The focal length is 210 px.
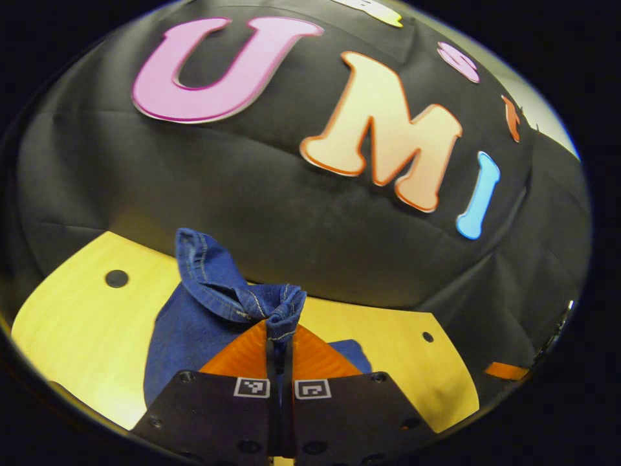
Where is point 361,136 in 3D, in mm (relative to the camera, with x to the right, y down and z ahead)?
(94, -188, 315)

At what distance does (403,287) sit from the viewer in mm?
532

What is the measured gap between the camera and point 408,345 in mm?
448

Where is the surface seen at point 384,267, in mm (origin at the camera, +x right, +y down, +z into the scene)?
(182, 94, 476)

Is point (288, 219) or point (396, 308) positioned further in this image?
point (396, 308)

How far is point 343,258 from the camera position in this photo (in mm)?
449

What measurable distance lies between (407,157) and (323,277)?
348 millimetres

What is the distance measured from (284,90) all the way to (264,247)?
0.34 metres

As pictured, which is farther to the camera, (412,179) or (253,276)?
(253,276)

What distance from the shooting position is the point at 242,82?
0.807ft

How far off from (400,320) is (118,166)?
88.1 centimetres

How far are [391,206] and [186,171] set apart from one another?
0.40 metres

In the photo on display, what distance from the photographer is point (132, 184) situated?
0.31 metres

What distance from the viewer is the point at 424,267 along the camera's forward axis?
1.648ft

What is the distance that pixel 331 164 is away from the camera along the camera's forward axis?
0.34 metres

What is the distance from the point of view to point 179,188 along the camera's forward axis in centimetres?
33.2

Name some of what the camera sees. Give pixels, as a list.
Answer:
- yellow wooden table (77,323)
- jeans (207,318)
